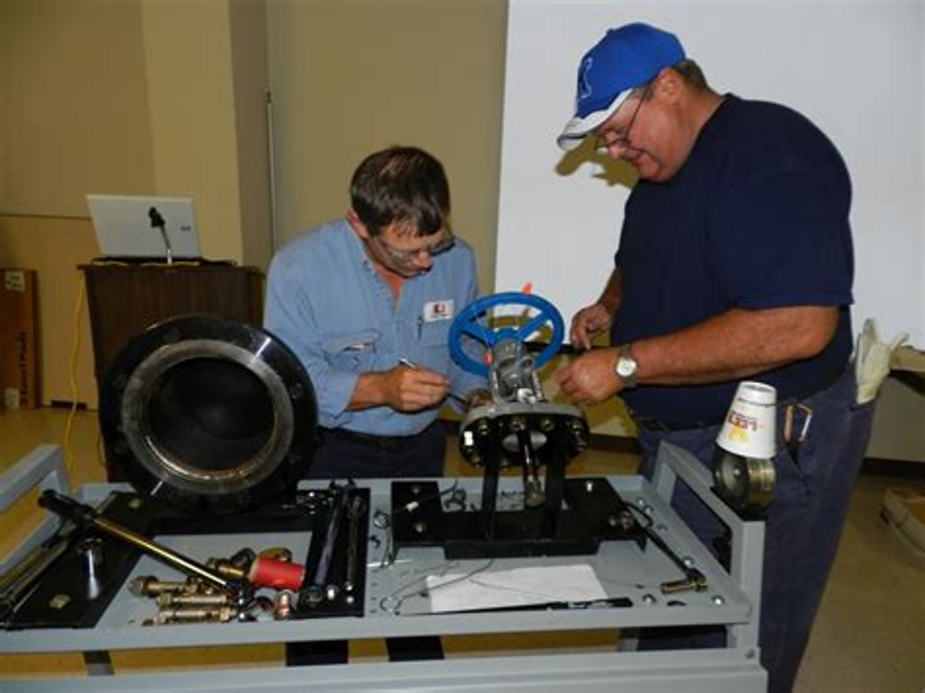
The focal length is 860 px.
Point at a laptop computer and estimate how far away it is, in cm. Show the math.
Location: (145, 227)
Edge pixels: (90, 215), (198, 237)
Size in the image = √((198 - 90)² + (237 - 215)²) = 110 px
Real size ≈ 36.5 cm
Distance = focal length · real size / size in the image = 860 · 36.5 / 110 = 285.4 cm
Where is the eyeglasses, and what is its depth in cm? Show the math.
Location: (416, 252)
Edge pixels: (385, 250), (455, 243)
Size in the image = √((455 - 385)² + (250 - 243)²) = 70 px
Real size ≈ 13.2 cm
Distance = focal length · real size / size in the image = 860 · 13.2 / 70 = 162.2 cm
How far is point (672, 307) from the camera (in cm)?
157.3
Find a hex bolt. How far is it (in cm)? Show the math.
Location: (196, 615)
Edge pixels: (157, 619), (233, 613)
Size in the image = √((233 - 157)² + (619 - 613)²) = 76 px
Real size ≈ 10.6 cm
Distance = focal length · real size / size in the image = 860 · 10.6 / 76 = 119.9 cm
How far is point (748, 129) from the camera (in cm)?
143.4
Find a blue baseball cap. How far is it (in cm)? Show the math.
Location: (617, 75)
Edge pixels: (559, 145), (660, 30)
Size in the image = √((660 - 559)² + (145 - 30)²) = 153 px
Real size ≈ 25.6 cm
Distance = focal length · real size / size in the image = 860 · 25.6 / 153 = 143.9 cm
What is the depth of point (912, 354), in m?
2.41
